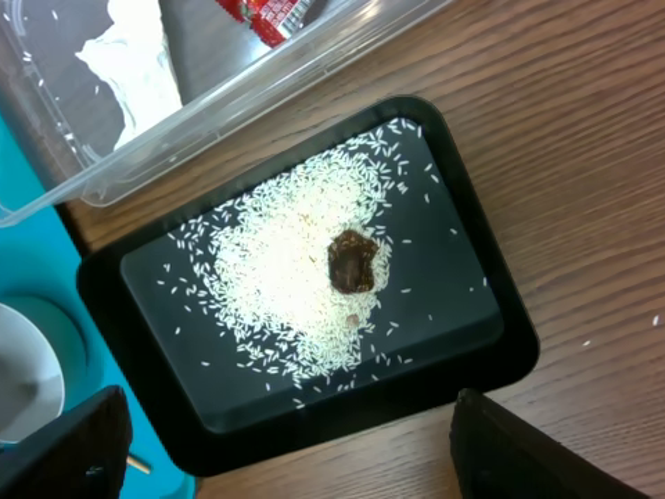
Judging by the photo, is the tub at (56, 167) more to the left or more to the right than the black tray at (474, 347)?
left
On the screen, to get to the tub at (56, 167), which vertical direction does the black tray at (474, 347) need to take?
up
